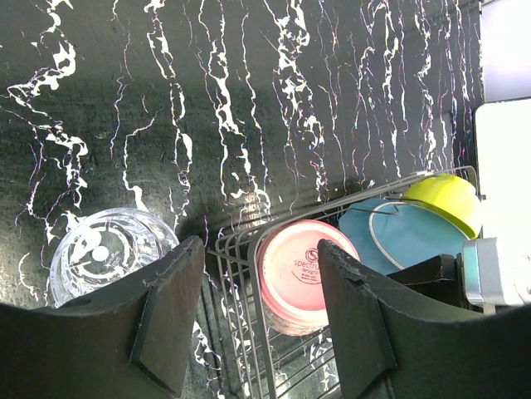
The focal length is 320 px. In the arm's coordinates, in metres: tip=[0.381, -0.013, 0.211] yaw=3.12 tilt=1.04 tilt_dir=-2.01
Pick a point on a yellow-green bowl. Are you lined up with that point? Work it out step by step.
Yellow-green bowl: at (446, 194)
Where the gripper would land if it went straight down: (144, 228)
Offset right in the image ≈ 0.387 m
Offset up in the image ≈ 0.046 m
Image right, in the arm's axes = (cos(yaw), sin(yaw)) = (cos(3.12), sin(3.12)) = (-1.000, 0.022)
Image up, in the arm's axes = (-sin(yaw), cos(yaw)) = (-0.022, -1.000)
Move = offset right · image right + offset up · image up = 0.387 · (-1.000, 0.022) + 0.046 · (-0.022, -1.000) = (-0.388, -0.037) m
Target = tip + move = (0.381, -0.013) + (-0.388, -0.037) = (-0.007, -0.050) m
Distance to move = √((-0.388)² + (-0.037)²) = 0.390 m
Lined up (within 0.02 m)? 0.390 ≥ 0.02, so no
